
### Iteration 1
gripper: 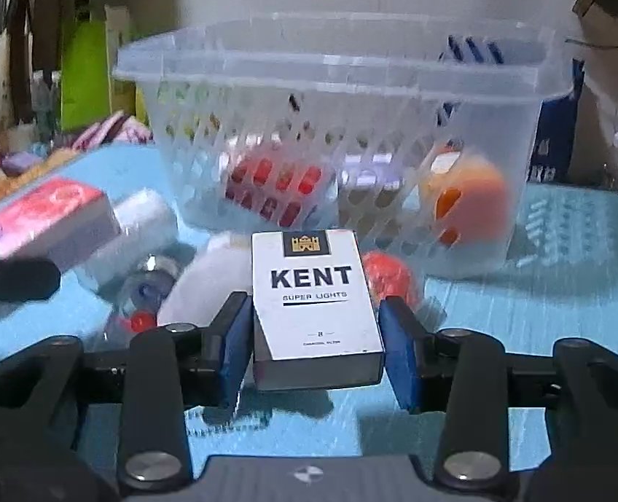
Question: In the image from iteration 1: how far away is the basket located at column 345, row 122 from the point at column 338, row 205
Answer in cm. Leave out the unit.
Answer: 5.5


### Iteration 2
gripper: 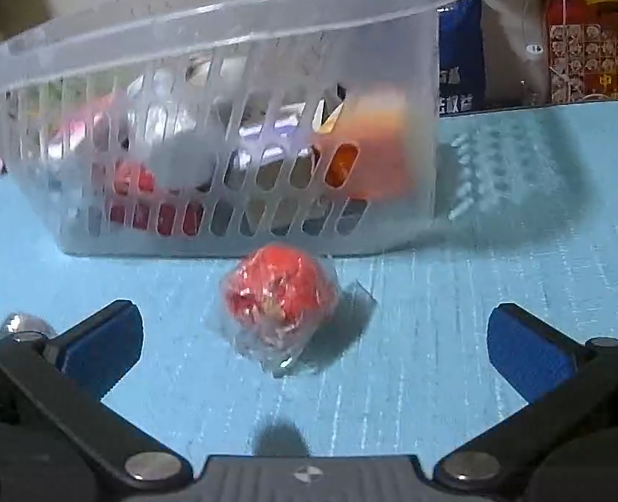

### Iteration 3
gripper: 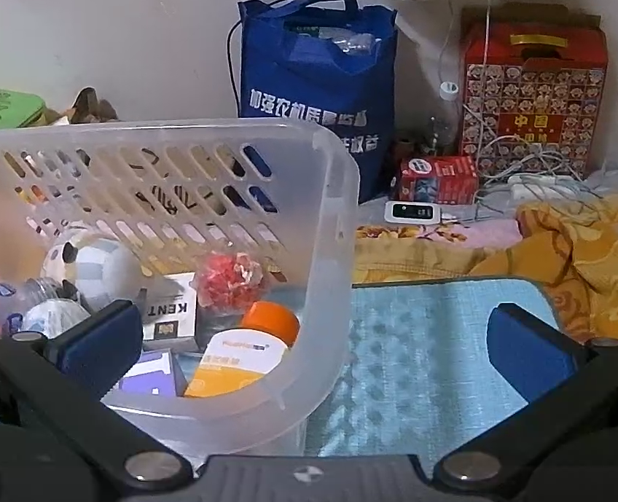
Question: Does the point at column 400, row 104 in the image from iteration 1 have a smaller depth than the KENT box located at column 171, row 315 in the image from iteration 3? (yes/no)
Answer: yes

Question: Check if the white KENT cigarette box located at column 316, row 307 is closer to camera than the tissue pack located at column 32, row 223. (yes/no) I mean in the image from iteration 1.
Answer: yes

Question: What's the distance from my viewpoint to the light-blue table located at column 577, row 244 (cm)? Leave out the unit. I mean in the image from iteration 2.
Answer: 22.7

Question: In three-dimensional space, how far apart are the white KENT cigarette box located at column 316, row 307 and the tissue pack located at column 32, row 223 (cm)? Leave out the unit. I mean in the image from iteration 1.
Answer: 13.9

